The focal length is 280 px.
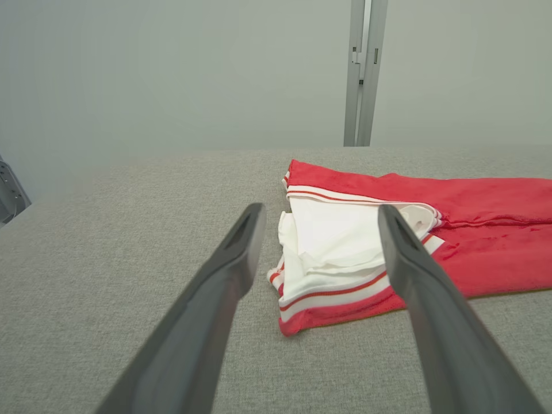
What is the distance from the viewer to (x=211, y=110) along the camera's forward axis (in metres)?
0.76

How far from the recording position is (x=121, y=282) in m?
0.26

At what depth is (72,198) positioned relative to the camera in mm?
403

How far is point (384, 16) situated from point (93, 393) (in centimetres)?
79.1

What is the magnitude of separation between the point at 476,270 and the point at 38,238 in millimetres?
438

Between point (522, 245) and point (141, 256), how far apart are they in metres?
0.36

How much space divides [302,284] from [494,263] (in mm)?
164

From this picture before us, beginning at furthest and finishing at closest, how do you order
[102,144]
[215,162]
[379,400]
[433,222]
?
[102,144] > [215,162] > [433,222] > [379,400]

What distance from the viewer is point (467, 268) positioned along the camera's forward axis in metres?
0.21

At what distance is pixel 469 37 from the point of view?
61.3 cm

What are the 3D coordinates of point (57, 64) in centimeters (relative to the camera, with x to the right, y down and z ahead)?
(-53.0, -34.7, 71.7)

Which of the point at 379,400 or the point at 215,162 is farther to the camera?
the point at 215,162

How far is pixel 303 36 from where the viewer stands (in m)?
0.65

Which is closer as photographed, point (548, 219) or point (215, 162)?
point (548, 219)

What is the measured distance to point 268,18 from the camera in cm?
63.6

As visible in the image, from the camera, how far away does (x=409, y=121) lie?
73.8cm

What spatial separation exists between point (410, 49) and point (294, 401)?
29.87 inches

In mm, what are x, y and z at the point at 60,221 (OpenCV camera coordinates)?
(-251, 17, 356)

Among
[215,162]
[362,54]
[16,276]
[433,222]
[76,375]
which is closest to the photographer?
[76,375]

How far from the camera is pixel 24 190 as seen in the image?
36.56 inches

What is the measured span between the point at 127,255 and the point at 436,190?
335 millimetres

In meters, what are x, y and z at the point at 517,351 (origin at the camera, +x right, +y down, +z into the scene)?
(0.171, 0.104, 0.178)

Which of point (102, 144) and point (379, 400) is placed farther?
point (102, 144)
